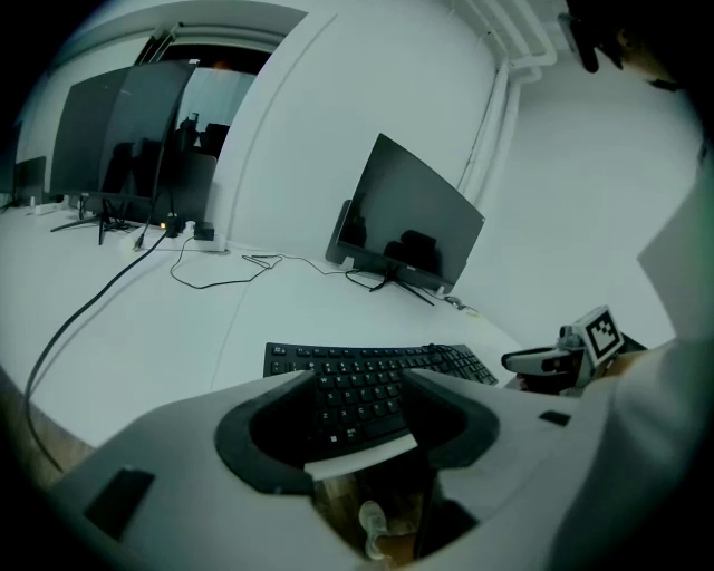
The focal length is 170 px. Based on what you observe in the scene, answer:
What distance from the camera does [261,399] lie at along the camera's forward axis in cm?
6.3

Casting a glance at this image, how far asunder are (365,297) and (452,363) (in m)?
0.291

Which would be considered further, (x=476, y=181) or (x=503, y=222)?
(x=503, y=222)

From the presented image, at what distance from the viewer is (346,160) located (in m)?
0.562

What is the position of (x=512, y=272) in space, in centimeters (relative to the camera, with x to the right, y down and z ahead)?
(95.4, -7.4, 82.4)

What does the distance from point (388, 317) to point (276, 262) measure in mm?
359

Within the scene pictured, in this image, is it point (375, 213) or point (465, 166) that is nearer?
point (375, 213)

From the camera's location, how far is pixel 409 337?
38.0cm

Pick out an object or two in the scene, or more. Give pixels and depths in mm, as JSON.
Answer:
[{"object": "keyboard", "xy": [336, 359], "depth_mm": 198}]

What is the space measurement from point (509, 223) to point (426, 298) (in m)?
0.825

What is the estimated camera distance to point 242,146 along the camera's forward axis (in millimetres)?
399

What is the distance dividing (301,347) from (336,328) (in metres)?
0.116

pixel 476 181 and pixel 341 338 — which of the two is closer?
pixel 341 338

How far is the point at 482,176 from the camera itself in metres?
0.834

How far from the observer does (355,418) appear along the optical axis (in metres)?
0.138

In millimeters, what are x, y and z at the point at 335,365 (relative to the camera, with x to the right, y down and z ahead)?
(-28, 97, 189)

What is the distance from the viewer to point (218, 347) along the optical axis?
16.8 cm

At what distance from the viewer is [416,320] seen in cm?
47.9
